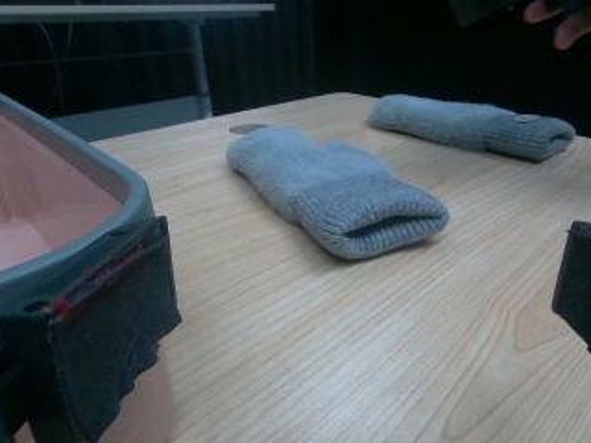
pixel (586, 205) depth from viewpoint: 28.5 centimeters.
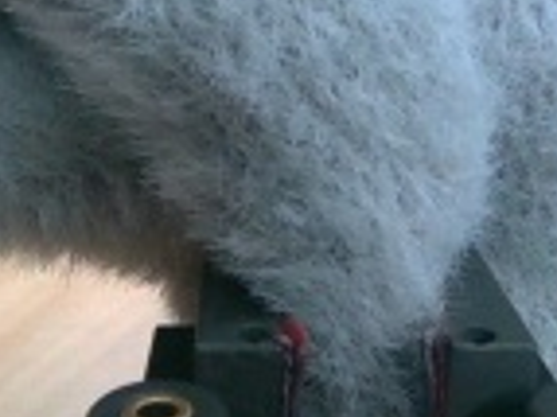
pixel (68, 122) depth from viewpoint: 8.9 centimeters.
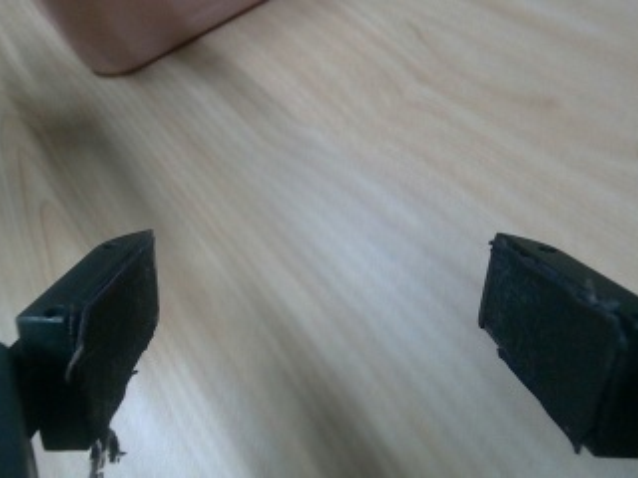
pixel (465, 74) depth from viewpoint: 23.2 centimeters.
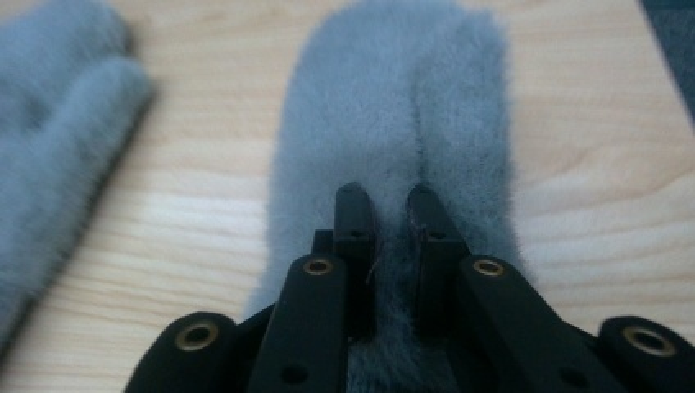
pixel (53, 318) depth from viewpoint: 13.7 centimeters.
